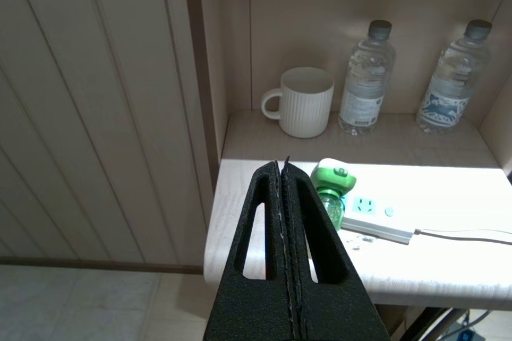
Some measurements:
What's the grasp width for the white mug at (303, 102), in metres? Answer in JSON.
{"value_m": 0.114}
Between the white power strip at (375, 216) and the white mug at (303, 102), which is at greater depth? Answer in JSON.
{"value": "white mug"}
